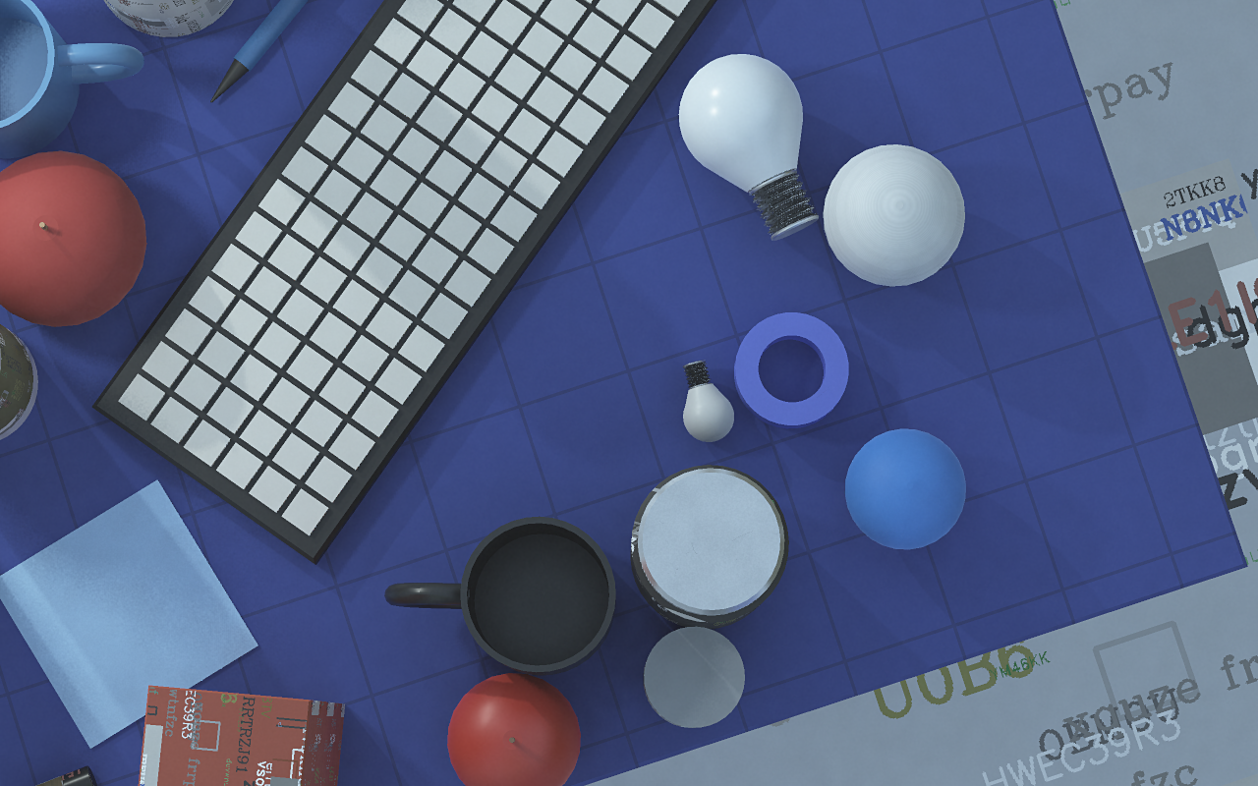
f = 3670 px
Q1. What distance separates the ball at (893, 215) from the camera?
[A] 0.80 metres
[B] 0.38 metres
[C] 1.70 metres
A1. C

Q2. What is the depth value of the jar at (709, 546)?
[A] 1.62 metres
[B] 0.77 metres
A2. A

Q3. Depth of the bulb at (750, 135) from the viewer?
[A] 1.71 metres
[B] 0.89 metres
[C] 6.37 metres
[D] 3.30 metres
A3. A

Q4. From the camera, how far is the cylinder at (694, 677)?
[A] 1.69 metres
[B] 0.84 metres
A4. A

